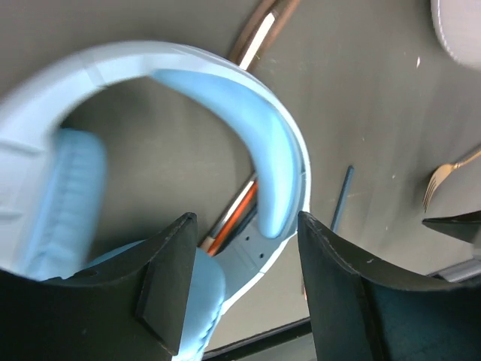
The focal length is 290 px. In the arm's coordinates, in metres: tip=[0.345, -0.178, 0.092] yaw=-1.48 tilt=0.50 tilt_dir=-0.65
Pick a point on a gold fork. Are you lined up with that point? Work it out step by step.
Gold fork: at (443, 171)
Going straight down, the gripper lands at: (211, 160)
Offset right in the image ≈ 0.245 m
Offset up in the image ≈ -0.053 m
Image right, in the arm's axes = (cos(yaw), sin(yaw)) = (cos(-1.48), sin(-1.48)) = (0.091, -0.996)
Image up, in the arm's axes = (-sin(yaw), cos(yaw)) = (0.996, 0.091)
Move = offset right * image right + offset up * image up = 0.245 * (0.091, -0.996) + (-0.053) * (0.996, 0.091) = (-0.030, -0.249) m
Target = tip + move = (0.345, -0.178) + (-0.030, -0.249) = (0.315, -0.427) m
Length of the move = sqrt((-0.030)^2 + (-0.249)^2) = 0.251 m
Lined up (within 0.02 m)? 0.251 >= 0.02, so no
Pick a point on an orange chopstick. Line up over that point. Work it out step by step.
Orange chopstick: at (228, 227)
Going straight down, the gripper lands at: (211, 160)
Offset right in the image ≈ 0.008 m
Offset up in the image ≈ -0.062 m
Image right, in the arm's axes = (cos(yaw), sin(yaw)) = (cos(-1.48), sin(-1.48)) = (0.091, -0.996)
Image up, in the arm's axes = (-sin(yaw), cos(yaw)) = (0.996, 0.091)
Move = offset right * image right + offset up * image up = 0.008 * (0.091, -0.996) + (-0.062) * (0.996, 0.091) = (-0.061, -0.014) m
Target = tip + move = (0.345, -0.178) + (-0.061, -0.014) = (0.284, -0.192) m
Length of the move = sqrt((-0.061)^2 + (-0.014)^2) = 0.063 m
Already lined up (within 0.02 m)? 0.063 >= 0.02, so no
